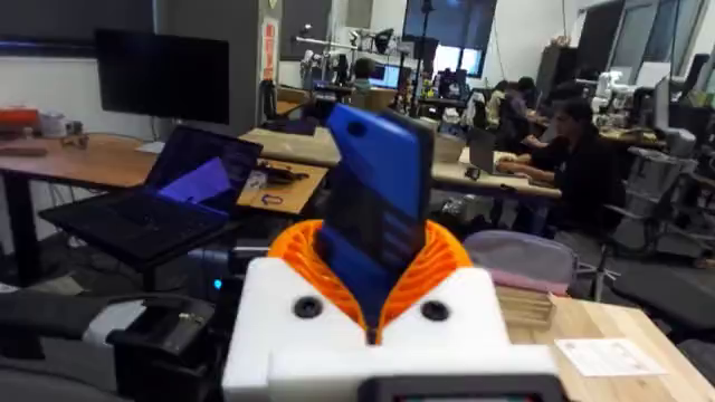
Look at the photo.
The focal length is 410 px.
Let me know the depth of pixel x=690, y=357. 2.281 meters
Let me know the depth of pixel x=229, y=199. 0.992 meters
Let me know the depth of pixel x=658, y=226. 2.276 meters
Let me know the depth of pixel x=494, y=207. 2.590 meters
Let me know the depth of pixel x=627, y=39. 5.076 meters
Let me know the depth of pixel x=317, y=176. 1.667 meters
